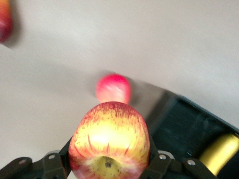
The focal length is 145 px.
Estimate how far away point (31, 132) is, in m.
0.41
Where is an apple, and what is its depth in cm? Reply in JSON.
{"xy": [110, 139], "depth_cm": 10.4}
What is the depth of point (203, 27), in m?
0.32
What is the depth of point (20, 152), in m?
0.43
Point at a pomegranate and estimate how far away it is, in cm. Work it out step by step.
Location: (113, 88)
Opposite edges: (95, 87), (130, 89)
Size in the image = sqrt((130 - 95)^2 + (89 - 87)^2) = 35 px
Physical size ≈ 7.5 cm
Depth = focal length * physical size / size in the image = 145 * 7.5 / 35 = 31.1 cm
